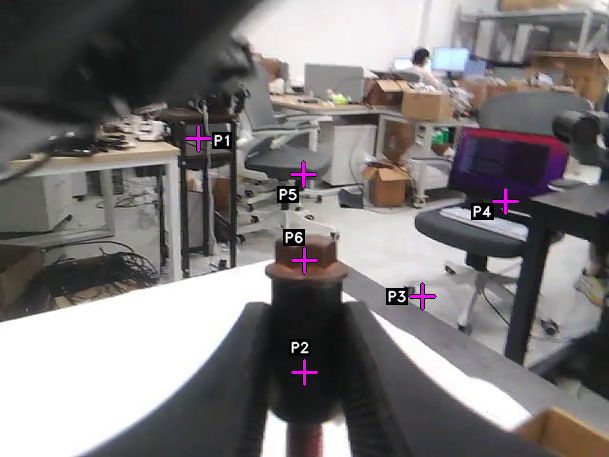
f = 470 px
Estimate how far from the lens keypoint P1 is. 2.27 m
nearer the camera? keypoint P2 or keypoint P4 keypoint P2
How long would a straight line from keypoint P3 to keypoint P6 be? 2.25 m
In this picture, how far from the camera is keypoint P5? 2.64 m
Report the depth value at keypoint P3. 2.25 m
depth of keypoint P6 0.11 m
